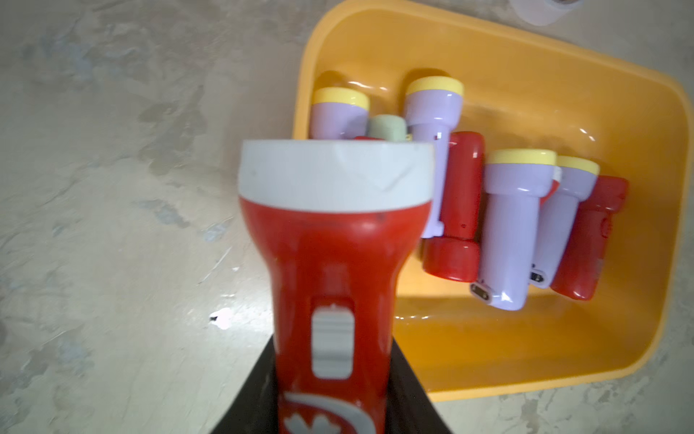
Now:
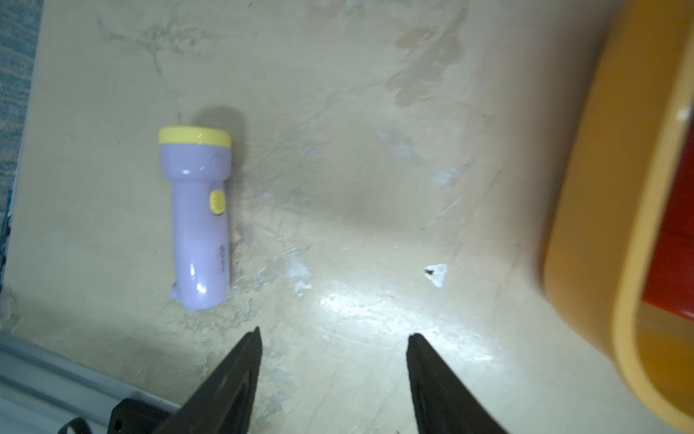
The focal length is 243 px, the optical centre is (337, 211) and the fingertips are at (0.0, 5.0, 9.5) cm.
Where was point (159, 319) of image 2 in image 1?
out of view
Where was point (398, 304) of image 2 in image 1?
[190, 353]
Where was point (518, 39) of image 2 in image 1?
[254, 111]
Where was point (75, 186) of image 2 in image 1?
out of view
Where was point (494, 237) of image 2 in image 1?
[264, 276]
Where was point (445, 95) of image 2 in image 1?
[198, 162]
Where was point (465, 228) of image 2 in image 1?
[238, 274]
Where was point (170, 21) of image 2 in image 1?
out of view
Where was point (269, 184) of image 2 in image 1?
[15, 272]
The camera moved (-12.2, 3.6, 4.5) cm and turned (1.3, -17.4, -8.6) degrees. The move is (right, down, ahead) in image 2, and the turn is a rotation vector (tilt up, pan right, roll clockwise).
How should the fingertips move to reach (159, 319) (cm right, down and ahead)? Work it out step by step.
Same point in image 1: out of view, so can't triangulate
Estimated depth ≈ 21.2 cm
Right of the camera ≈ -15.5 cm
Down from the camera ≈ 8.9 cm
From the fingertips = (right, down, depth) − fingertips = (-15.5, 8.9, 21.2) − (0.0, 5.0, 9.5) = (-15.5, 3.9, 11.7) cm
Between the fingers? no
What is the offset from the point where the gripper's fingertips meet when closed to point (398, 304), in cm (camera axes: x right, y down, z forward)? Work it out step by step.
Same point in image 1: (190, 353)
Lens distortion: small
Corrected for the turn = (190, 353) rotated by (-1.3, 17.4, 8.6) degrees = (259, 326)
Disparity in x = 259 − 398 = -139 px
Pixels from centre = 259 − 337 = -78 px
Depth = (focal length × move right − pixels from centre × move ahead) / disparity = (243 × (-12.2) − (-78) × 4.5) / (-139) = (-2964.6 − (-351)) / (-139) = -2613.6 / (-139) = 18.8 cm
Right of the camera ≈ 4.8 cm
Down from the camera ≈ 6.8 cm
From the fingertips = (right, down, depth) − fingertips = (4.8, 6.8, 18.8) − (0.0, 5.0, 9.5) = (4.8, 1.8, 9.3) cm
Between the fingers? no
